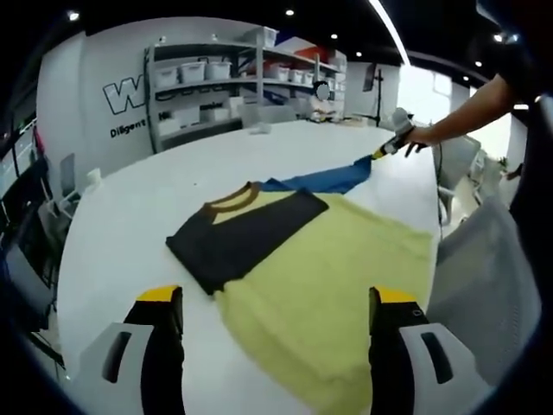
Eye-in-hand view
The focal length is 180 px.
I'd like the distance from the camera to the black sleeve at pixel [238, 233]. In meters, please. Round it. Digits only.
0.31
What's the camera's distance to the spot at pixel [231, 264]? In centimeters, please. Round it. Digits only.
25
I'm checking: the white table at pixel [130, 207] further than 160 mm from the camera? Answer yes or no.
Yes
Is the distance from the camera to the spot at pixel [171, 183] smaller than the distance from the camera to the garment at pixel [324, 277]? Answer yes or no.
No
